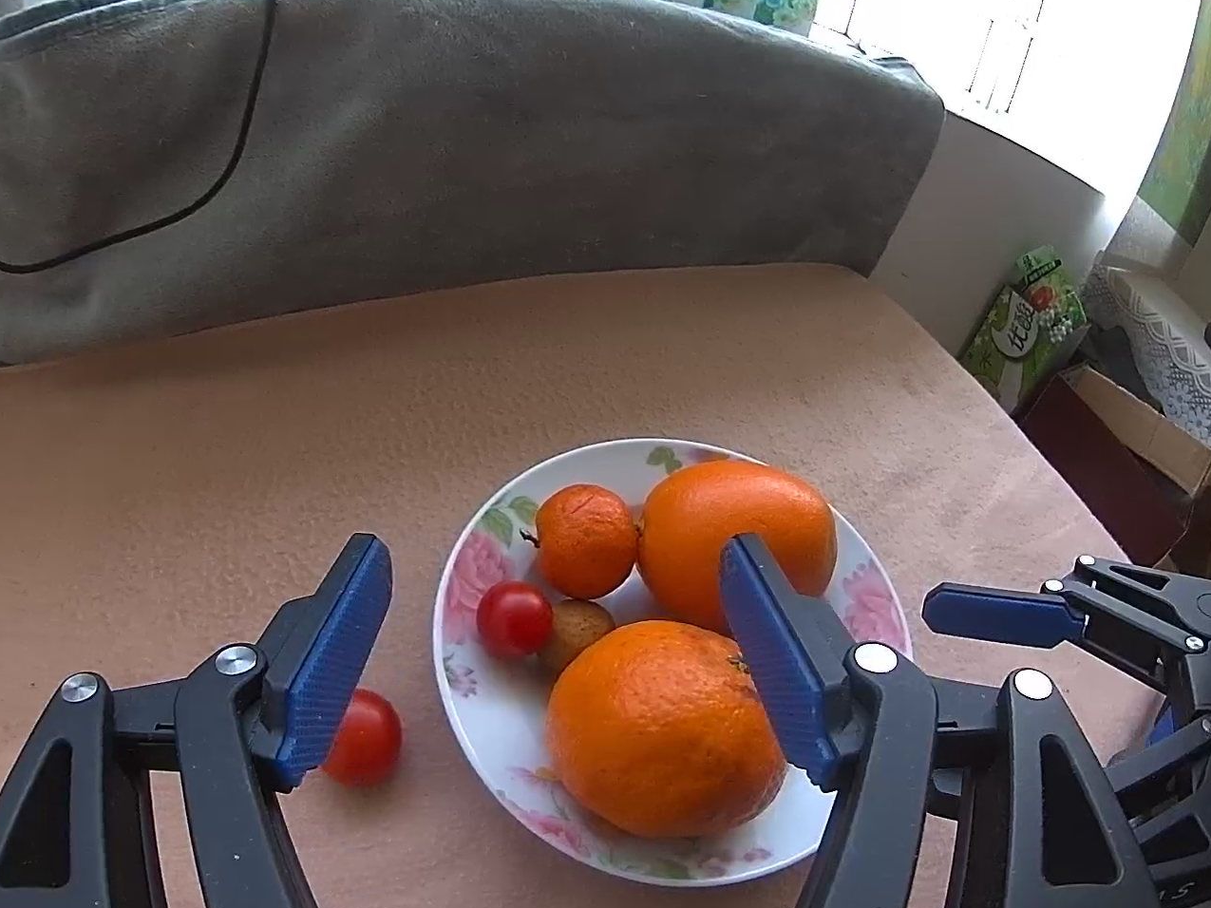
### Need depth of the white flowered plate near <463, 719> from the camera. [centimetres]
roughly 15.2 centimetres

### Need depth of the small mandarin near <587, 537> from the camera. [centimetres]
roughly 19.0 centimetres

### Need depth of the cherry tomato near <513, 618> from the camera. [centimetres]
roughly 17.4 centimetres

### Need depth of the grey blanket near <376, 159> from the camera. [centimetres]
roughly 24.9 centimetres

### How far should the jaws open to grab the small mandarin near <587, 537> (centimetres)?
roughly 3.5 centimetres

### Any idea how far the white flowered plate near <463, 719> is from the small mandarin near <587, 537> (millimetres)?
roughly 72 millimetres

